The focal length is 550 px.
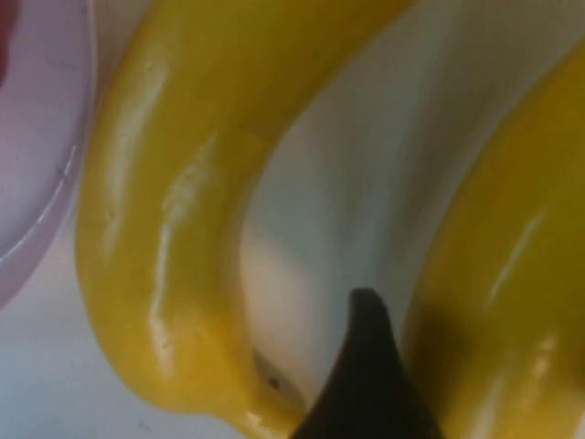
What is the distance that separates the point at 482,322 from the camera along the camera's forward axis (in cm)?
9.8

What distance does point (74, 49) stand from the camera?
13.4 centimetres

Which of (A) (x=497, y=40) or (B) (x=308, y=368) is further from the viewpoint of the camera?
(B) (x=308, y=368)

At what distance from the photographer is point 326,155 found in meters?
0.134

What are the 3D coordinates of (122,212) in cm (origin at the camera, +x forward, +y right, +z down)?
(10.7, -3.1, -0.3)

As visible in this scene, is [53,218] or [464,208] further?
[53,218]

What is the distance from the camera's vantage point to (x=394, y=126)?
12.9cm

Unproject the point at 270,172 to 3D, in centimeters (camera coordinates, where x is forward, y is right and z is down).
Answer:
(13.7, -0.4, -1.3)

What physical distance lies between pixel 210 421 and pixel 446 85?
0.113 meters

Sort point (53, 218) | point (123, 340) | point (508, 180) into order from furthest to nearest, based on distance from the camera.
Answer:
1. point (53, 218)
2. point (123, 340)
3. point (508, 180)

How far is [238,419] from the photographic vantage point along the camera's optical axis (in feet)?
0.447

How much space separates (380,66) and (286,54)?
3.7 cm

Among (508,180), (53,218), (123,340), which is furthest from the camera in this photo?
(53,218)

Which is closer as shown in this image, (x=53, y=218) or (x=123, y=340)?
(x=123, y=340)

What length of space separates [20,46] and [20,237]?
0.168ft

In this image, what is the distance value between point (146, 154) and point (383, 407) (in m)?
0.061

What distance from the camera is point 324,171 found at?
135mm

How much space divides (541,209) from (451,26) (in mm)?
51

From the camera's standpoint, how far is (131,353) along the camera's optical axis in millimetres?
119

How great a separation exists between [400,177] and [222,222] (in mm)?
46

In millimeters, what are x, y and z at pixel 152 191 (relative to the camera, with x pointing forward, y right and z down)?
(105, -25, -6)

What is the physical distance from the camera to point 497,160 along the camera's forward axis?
98mm

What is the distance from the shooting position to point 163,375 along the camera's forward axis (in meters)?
0.121
